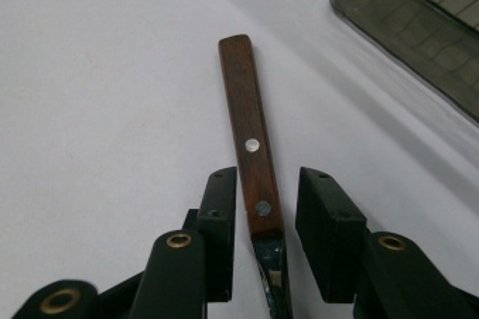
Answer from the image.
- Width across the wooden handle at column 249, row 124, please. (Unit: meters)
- Approx. 0.011 meters
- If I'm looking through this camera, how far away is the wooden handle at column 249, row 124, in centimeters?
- Approx. 11.4 centimeters
